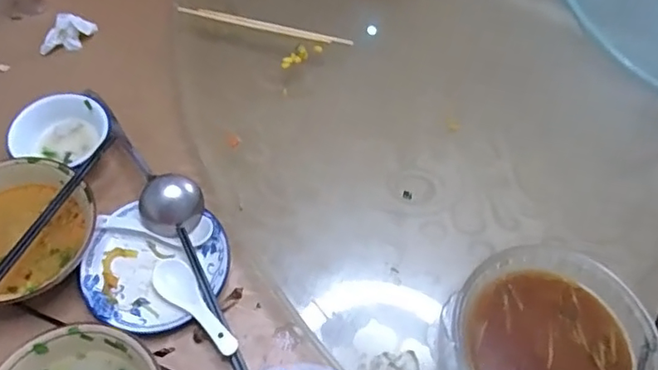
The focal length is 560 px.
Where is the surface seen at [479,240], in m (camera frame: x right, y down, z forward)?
(0.176, 0.065, 0.663)

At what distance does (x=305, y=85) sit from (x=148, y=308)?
329 mm

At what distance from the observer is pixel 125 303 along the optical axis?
598 millimetres

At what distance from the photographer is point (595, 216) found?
710 mm

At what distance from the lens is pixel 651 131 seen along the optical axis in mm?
771

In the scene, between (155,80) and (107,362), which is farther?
(155,80)

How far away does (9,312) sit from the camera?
588 mm

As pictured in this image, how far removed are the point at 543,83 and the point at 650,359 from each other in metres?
0.442

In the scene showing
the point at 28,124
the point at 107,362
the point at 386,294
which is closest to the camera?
the point at 107,362

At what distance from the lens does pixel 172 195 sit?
62.6 cm

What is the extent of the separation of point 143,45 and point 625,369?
0.706 metres

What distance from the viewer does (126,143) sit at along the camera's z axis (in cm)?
68.9

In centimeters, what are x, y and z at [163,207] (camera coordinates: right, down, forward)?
(-18.4, 2.5, 62.1)

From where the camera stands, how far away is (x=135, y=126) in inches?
27.63

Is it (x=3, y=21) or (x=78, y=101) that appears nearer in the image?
(x=78, y=101)

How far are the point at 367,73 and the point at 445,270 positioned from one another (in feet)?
0.899

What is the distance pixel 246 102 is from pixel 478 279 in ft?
1.198

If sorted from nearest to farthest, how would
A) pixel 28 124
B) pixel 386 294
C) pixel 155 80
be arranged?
1. pixel 386 294
2. pixel 28 124
3. pixel 155 80

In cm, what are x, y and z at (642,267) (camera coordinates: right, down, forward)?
(36.2, 9.5, 65.6)

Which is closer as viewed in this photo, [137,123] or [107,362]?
[107,362]

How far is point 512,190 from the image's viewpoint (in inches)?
27.79

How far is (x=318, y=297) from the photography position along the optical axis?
615 mm

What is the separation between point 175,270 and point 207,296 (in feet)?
0.154
